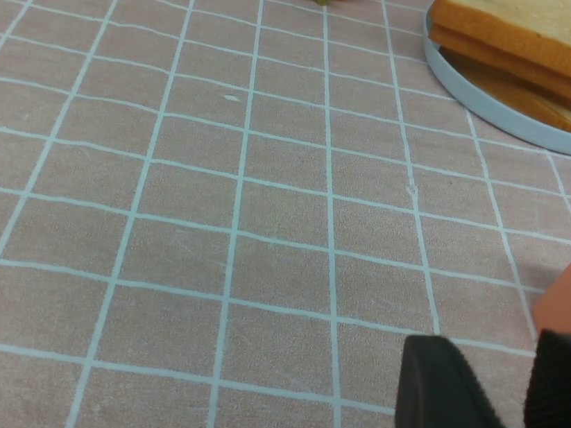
Prompt: Length of the straight line joining the surface at (498,214) and the surface at (512,57)?
Response: 10.9 centimetres

Prompt: Length of the straight line joining the surface at (408,295) and the surface at (120,14)?
Response: 25.7 centimetres

Prompt: Length of the straight line joining the surface at (316,144) and the surface at (336,245)?
Response: 7.7 centimetres

Prompt: How far is the surface at (498,214) from where the picture was taken?
Response: 35.5 centimetres

Prompt: how much further is the surface at (316,144) than the surface at (336,245) from the cam
Response: 5.3 centimetres

Prompt: What distance is the surface at (408,295) from the camera at?
Response: 29.6 centimetres

Prompt: What's the camera's distance to the surface at (512,57)?
Response: 39.9 centimetres

Prompt: Find which of the surface at (120,14) and the surface at (43,416) lies farther from the camera.
Response: the surface at (120,14)

